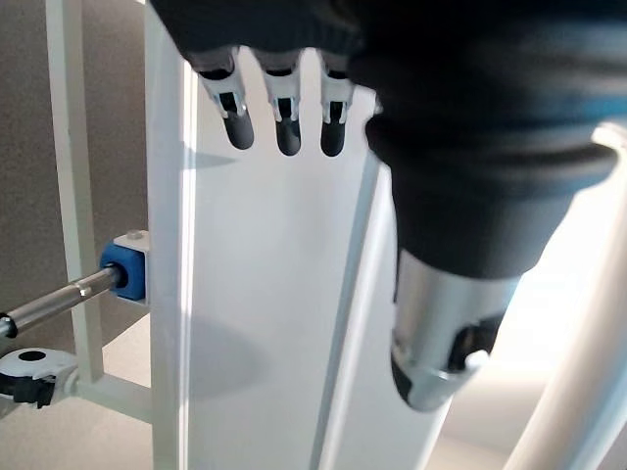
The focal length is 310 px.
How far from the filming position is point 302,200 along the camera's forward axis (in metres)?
0.210

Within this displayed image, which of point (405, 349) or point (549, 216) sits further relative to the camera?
point (405, 349)

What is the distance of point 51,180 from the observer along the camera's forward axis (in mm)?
475

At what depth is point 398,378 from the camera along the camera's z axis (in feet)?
0.338

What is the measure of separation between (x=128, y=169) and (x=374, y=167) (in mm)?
570

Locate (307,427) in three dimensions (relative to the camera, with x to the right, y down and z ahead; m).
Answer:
(-0.010, 0.147, 0.257)

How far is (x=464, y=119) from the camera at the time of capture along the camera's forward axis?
60 mm

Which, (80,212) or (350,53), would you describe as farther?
(80,212)

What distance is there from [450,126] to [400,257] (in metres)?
0.035

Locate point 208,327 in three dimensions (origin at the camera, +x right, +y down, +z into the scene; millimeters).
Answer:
(-97, 65, 265)

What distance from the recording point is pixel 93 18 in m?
0.474

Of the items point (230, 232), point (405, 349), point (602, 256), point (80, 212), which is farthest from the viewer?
point (80, 212)

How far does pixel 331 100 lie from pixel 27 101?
52.0cm

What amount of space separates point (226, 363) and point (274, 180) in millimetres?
166

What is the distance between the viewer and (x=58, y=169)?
1.331 feet

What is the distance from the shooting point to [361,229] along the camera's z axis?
0.200 metres

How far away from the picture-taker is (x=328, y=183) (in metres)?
0.201
